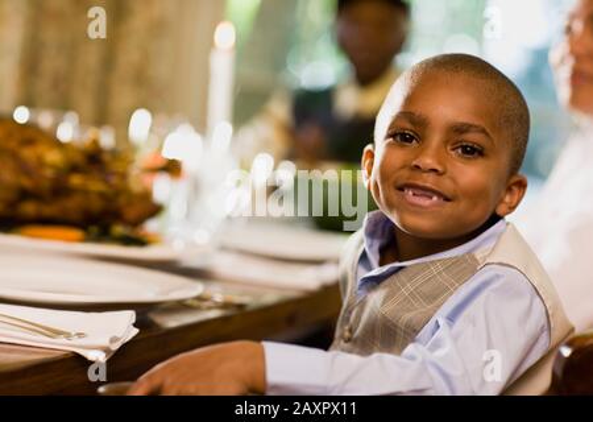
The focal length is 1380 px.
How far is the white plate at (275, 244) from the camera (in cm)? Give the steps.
Endpoints: (221, 231), (341, 252)
Physical size ~ 16.2 cm
Apparent size = sqrt((341 - 221)**2 + (252 - 231)**2) = 122 px
Depth = focal length * physical size / apparent size = 1380 * 16.2 / 122 = 183.2 cm
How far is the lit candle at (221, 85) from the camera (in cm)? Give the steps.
Endpoints: (219, 22), (214, 133)
Physical size ~ 12.8 cm
Apparent size = sqrt((219 - 214)**2 + (133 - 22)**2) = 111 px
Depth = focal length * physical size / apparent size = 1380 * 12.8 / 111 = 159.1 cm
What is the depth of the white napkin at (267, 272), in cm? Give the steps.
Endpoints: (198, 262), (338, 278)
Physical size ~ 15.5 cm
Apparent size = sqrt((338 - 198)**2 + (278 - 262)**2) = 141 px
Depth = focal length * physical size / apparent size = 1380 * 15.5 / 141 = 151.7 cm
